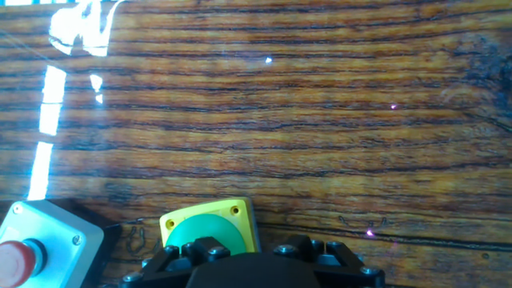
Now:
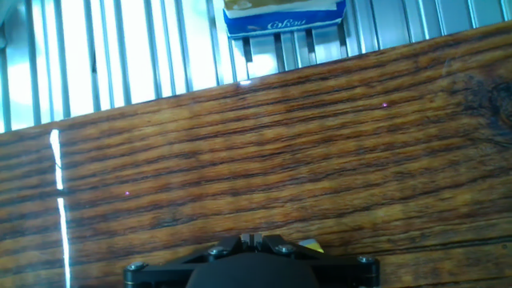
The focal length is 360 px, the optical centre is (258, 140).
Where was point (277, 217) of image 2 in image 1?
[211, 164]
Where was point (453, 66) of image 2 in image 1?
[462, 23]
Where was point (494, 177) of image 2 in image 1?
[489, 166]
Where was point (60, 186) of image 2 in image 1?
out of view
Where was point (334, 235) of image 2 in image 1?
[274, 198]
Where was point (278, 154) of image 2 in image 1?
[229, 90]
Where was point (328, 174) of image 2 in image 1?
[283, 125]
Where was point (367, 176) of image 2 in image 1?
[330, 136]
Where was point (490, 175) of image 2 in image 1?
[484, 163]
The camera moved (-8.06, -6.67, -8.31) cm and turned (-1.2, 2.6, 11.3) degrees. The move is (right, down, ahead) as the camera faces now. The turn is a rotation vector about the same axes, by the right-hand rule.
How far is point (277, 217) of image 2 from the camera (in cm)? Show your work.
Match in image 1: (211, 164)
Lens distortion: small
With the camera's turn undone = (211, 164) rotated by (1.2, -2.6, -11.3) degrees = (199, 167)
Shift in x = 199 − 277 = -78 px
Pixels from centre = 199 − 258 = -59 px
Depth = (focal length × move right − pixels from centre × move ahead) / shift = (360 × (-8.06) − (-59) × (-8.31)) / (-78) = (-2901.6 − 490.29) / (-78) = -3391.89 / (-78) = 43.5 cm
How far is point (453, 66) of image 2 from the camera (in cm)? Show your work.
Match in image 1: (462, 23)
Lens distortion: small
With the camera's turn undone = (462, 23) rotated by (1.2, -2.6, -11.3) degrees = (416, -18)
Shift in y = -18 − 66 = -84 px
Pixels from centre = -18 − 140 = -158 px
Depth = (focal length × move down − pixels from centre × move ahead) / shift = (360 × (-6.67) − (-158) × (-8.31)) / (-84) = (-2401.2 − 1312.98) / (-84) = -3714.18 / (-84) = 44.2 cm
